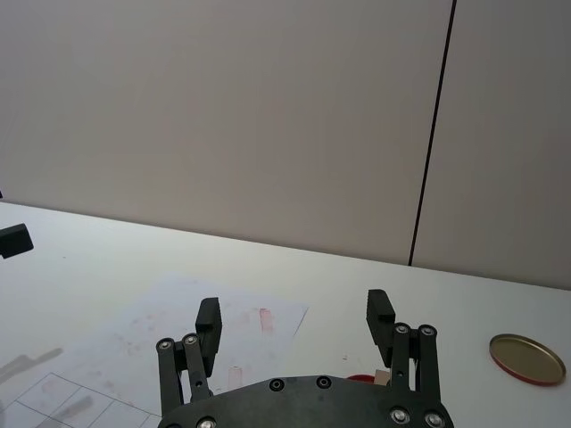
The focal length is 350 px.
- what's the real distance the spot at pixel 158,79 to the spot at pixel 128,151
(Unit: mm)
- About 145 mm
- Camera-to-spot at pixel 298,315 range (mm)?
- About 429 mm
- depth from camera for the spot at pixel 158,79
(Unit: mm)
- About 559 mm
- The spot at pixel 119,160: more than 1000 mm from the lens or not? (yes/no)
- No
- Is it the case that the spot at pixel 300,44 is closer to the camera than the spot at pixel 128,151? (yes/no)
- Yes
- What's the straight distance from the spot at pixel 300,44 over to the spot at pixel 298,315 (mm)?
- About 359 mm
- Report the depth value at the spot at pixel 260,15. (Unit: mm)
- About 478 mm
